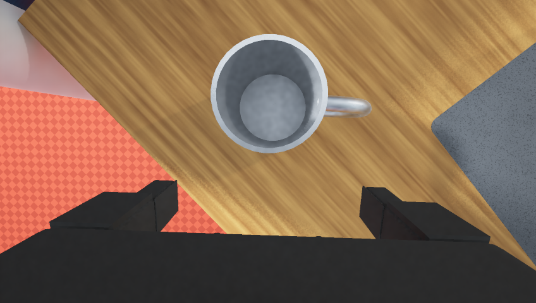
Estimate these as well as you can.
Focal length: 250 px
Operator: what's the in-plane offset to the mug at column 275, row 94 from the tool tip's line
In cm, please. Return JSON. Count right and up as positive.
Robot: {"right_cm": 0.4, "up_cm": 6.2}
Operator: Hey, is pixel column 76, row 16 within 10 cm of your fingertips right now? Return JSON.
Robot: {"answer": false}
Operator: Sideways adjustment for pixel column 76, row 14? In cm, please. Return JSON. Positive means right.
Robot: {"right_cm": -17.8}
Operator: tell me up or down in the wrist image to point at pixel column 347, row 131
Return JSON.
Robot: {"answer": "up"}
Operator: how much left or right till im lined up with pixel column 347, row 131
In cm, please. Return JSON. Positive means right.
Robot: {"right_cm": 7.1}
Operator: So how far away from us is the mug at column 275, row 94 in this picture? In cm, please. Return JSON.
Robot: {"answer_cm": 22.5}
